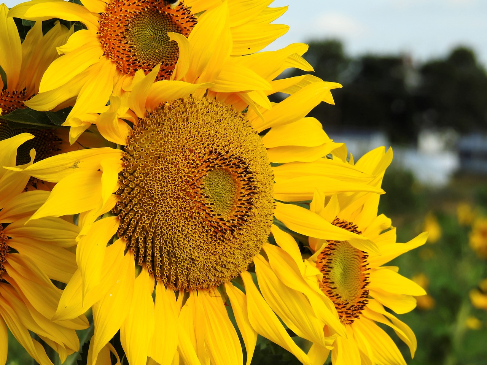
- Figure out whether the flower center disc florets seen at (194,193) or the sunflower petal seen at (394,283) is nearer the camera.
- The flower center disc florets.
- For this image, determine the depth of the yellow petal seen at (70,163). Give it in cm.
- About 58.5 cm.
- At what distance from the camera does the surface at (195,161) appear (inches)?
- About 24.9 in.
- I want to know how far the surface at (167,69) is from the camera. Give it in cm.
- About 63.7 cm.
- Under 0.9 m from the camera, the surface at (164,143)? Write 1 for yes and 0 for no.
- 1
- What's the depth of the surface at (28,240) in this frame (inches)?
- About 24.3 in.
